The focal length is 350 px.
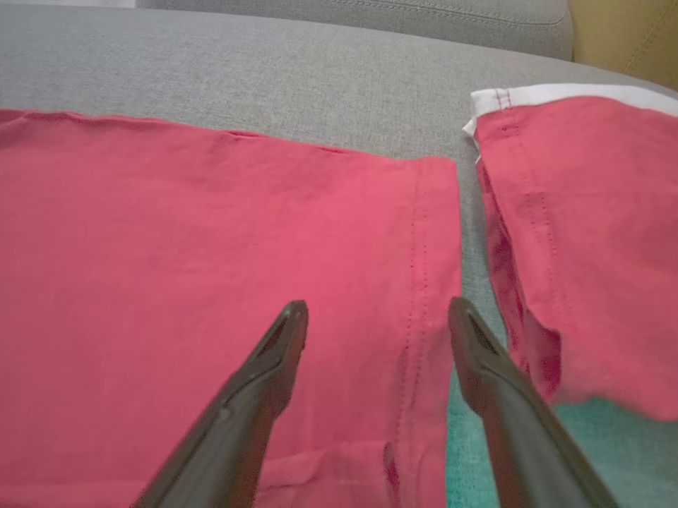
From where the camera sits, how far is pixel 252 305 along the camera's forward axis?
0.129 m

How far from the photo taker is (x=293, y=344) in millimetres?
89

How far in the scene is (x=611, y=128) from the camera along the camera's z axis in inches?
5.48

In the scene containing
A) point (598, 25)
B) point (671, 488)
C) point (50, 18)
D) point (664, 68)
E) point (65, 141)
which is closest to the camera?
point (671, 488)

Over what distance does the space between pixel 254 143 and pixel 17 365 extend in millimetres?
121

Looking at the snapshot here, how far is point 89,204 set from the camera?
0.150 m

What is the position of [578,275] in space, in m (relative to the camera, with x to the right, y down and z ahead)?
(0.081, 0.007, 0.110)

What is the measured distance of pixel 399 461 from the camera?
0.100 metres

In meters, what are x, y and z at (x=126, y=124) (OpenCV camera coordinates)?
(-0.097, -0.059, 0.172)

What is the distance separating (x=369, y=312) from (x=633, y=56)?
455 mm

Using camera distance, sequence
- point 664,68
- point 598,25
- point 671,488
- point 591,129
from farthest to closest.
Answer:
point 598,25 → point 664,68 → point 591,129 → point 671,488

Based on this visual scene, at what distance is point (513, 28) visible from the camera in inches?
15.24

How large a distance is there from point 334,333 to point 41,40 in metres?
0.287

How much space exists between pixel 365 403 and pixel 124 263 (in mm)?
103

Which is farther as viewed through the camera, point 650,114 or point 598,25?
point 598,25

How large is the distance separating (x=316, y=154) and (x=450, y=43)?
20.1 centimetres

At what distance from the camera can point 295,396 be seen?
0.110 m

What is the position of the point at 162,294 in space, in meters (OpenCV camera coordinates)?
(-0.063, 0.015, 0.131)

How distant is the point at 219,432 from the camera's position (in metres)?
0.064

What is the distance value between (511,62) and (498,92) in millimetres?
132

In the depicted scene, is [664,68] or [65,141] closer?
[65,141]

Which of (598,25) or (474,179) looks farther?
(598,25)

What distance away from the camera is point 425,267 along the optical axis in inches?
4.98
